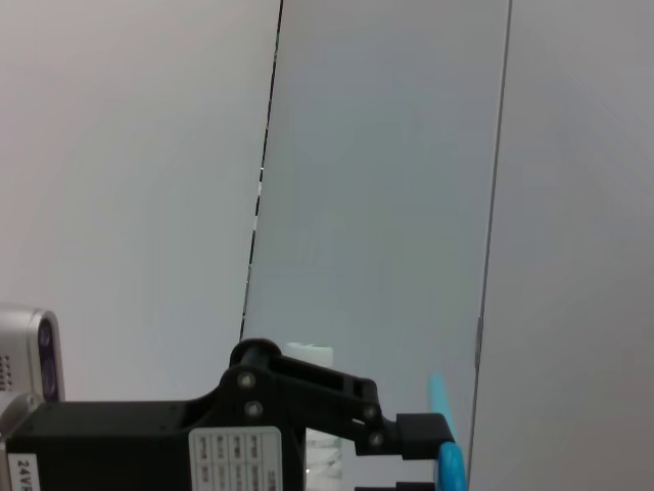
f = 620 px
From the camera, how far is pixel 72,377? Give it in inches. 28.7 in from the camera.
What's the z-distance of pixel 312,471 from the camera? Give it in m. I'd say 0.370 m.
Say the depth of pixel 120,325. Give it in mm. That's 761 mm.
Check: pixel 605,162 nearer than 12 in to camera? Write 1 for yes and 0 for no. 0
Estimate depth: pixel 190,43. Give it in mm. Roughly 809 mm from the viewpoint.
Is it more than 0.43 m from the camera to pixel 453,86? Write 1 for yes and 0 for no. 1
